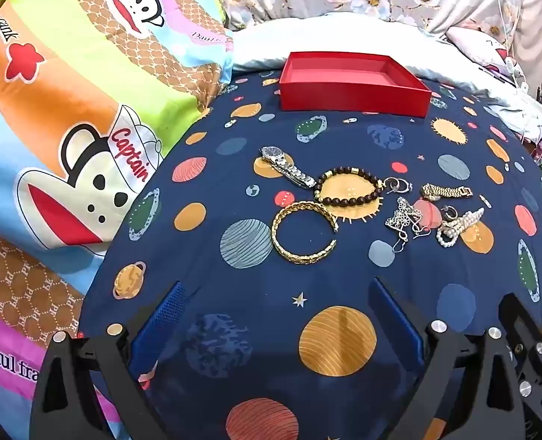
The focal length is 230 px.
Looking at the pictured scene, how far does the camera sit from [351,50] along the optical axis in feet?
1.473

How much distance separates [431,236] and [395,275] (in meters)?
0.059

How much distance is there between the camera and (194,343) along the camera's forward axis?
15.0 centimetres

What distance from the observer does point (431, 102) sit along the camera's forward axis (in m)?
0.322

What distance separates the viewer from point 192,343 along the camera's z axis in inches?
5.90

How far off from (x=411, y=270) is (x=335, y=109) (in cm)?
26.1

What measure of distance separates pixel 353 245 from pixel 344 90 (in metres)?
0.236

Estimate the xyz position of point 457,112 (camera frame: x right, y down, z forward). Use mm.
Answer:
(363, -206, 298)

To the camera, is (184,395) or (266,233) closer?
(184,395)

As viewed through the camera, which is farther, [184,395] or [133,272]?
[133,272]

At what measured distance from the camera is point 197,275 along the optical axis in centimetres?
18.5

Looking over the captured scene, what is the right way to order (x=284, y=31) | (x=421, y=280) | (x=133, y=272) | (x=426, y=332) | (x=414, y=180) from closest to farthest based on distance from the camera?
(x=426, y=332) → (x=421, y=280) → (x=133, y=272) → (x=414, y=180) → (x=284, y=31)

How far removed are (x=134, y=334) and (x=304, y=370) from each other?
0.114 metres

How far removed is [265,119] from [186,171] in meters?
0.141

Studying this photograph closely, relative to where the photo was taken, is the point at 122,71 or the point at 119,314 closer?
the point at 119,314

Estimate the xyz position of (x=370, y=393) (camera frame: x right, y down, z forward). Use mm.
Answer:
(66, 118, 111)

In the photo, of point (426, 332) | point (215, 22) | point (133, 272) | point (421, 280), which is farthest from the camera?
point (215, 22)

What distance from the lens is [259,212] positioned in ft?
0.709

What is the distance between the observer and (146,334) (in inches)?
2.75

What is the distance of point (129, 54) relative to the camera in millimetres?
285

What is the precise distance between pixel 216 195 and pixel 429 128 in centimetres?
32.3

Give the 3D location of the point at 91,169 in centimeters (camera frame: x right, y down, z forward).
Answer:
(-22.2, -6.0, 21.5)

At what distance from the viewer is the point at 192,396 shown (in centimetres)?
12.4
